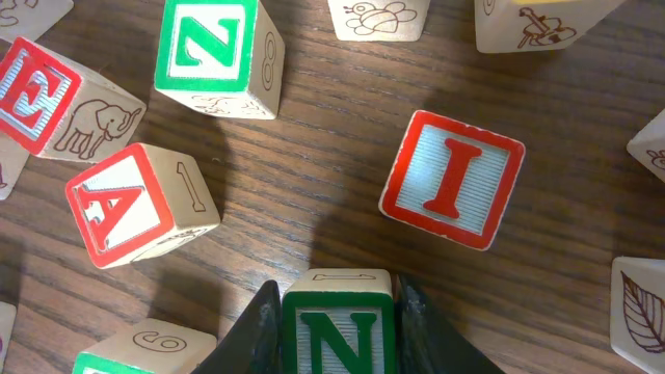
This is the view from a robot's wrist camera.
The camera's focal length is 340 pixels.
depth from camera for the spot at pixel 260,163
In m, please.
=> 0.125 m.
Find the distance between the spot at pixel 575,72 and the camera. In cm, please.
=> 11.2 cm.
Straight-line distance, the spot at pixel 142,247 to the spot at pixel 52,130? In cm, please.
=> 4.8 cm.
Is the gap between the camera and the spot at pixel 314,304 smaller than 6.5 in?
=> Yep.
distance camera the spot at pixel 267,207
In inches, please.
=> 4.9 in.
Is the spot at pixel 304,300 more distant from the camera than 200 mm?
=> Nope.
